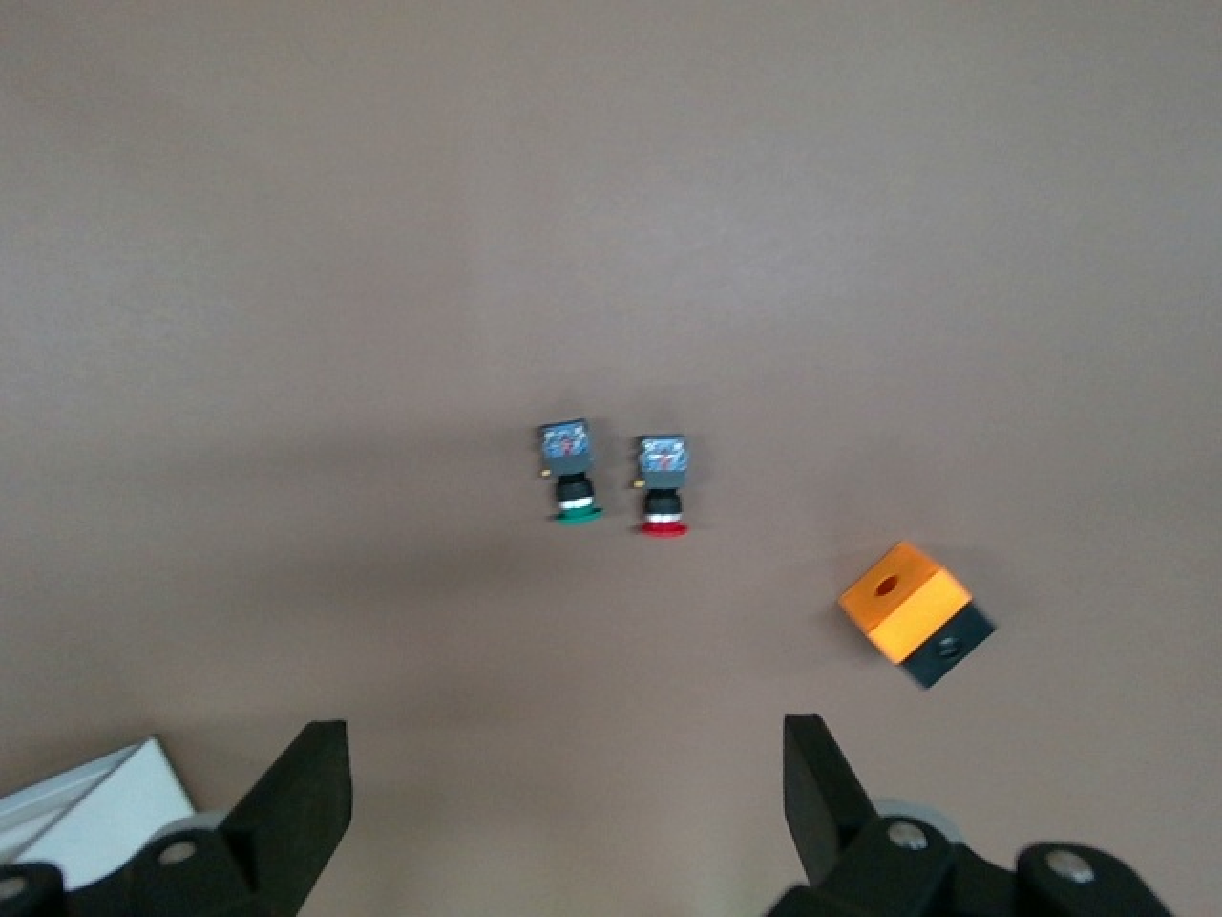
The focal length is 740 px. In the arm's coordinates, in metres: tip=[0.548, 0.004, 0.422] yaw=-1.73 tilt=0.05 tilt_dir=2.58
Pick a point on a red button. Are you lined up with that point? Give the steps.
Red button: pixel (663, 503)
Where the gripper would land: (606, 450)
Gap right in the picture ~ 0.044 m
Gap up in the picture ~ -0.039 m
Picture right, in the arm's axes = (cos(yaw), sin(yaw)) = (cos(-1.73), sin(-1.73)) = (-0.159, -0.987)
Picture up, in the arm's axes = (-sin(yaw), cos(yaw)) = (0.987, -0.159)
Move = gap right * picture right + gap up * picture up = 0.044 * (-0.159, -0.987) + (-0.039) * (0.987, -0.159) = (-0.045, -0.037) m
Target = tip + move = (0.548, 0.004) + (-0.045, -0.037) = (0.503, -0.033) m
Length of the move = sqrt((-0.045)**2 + (-0.037)**2) = 0.058 m
Lined up (within 0.02 m)? 0.058 >= 0.02, so no
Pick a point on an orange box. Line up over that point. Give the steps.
Orange box: pixel (896, 597)
Where the gripper would land: (606, 450)
Gap right in the picture ~ 0.214 m
Gap up in the picture ~ -0.104 m
Picture right, in the arm's axes = (cos(yaw), sin(yaw)) = (cos(-1.73), sin(-1.73)) = (-0.159, -0.987)
Picture up, in the arm's axes = (-sin(yaw), cos(yaw)) = (0.987, -0.159)
Move = gap right * picture right + gap up * picture up = 0.214 * (-0.159, -0.987) + (-0.104) * (0.987, -0.159) = (-0.137, -0.195) m
Target = tip + move = (0.548, 0.004) + (-0.137, -0.195) = (0.411, -0.191) m
Length of the move = sqrt((-0.137)**2 + (-0.195)**2) = 0.238 m
Already lined up (within 0.02 m)? 0.238 >= 0.02, so no
